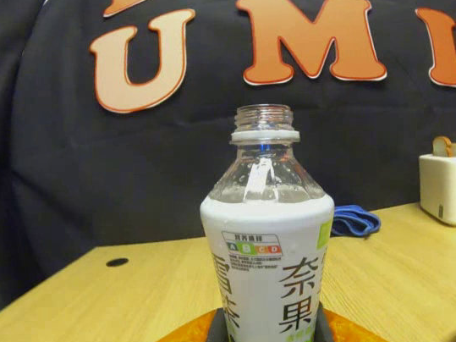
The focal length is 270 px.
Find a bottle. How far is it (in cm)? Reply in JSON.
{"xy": [266, 207], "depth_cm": 8.9}
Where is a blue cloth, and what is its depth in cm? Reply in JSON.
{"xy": [356, 223], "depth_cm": 51.8}
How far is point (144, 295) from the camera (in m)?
0.352
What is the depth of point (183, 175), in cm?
60.3
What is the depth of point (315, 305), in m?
0.111
